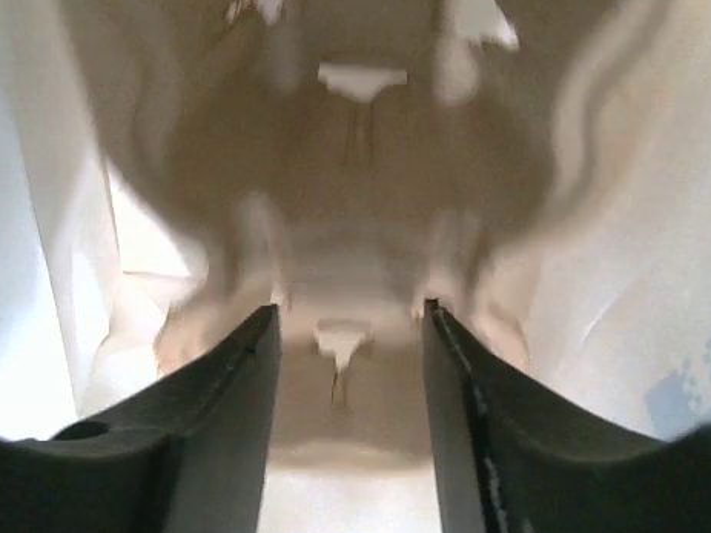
Prompt: From where the camera sits, does the point at <361, 201> lie nearer than the point at <611, 436>?
Response: No

Prompt: Can you estimate how far the point at <189, 427> is from the point at <567, 458>? Use centimetres. Tell me briefly.
Response: roughly 4.5 cm

Prompt: I wonder if the point at <567, 458> is further away from the camera than the point at <542, 346>.
Response: No

Prompt: When you look at this picture and think about how far things are from the camera, which would you say is nearer, the point at <289, 97> or the point at <189, 427>? Answer in a sentence.
Response: The nearer one is the point at <189, 427>.

Prompt: What depth would a depth sensor at the camera report for the point at <332, 148>? Use centimetres. Tell me briefly.
Response: 15.0 cm from the camera.

Prompt: Based on this photo, what's the distance between the point at <611, 436> and the point at <289, 97>? Use centimetres. Tell me briefly.
Response: Around 11.0 cm, point to point.

